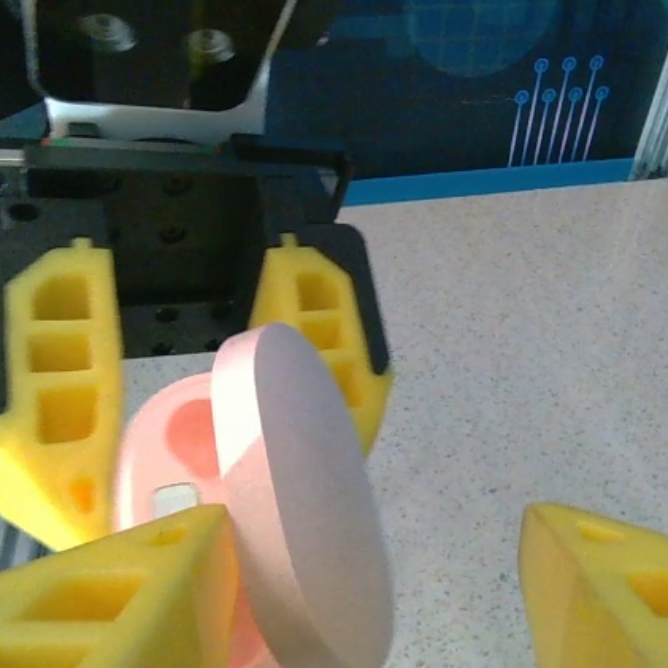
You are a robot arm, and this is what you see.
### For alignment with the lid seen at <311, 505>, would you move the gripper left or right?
left

